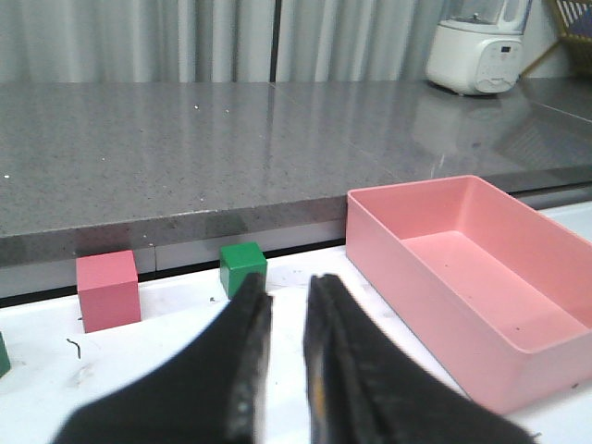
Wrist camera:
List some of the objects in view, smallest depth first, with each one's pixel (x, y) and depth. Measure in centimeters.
- green block: [5, 363]; 43.9 cm
- red block: [107, 284]; 48.1 cm
- green block: [237, 261]; 55.5 cm
- pink open box: [499, 291]; 62.2 cm
- white blender: [476, 48]; 115.3 cm

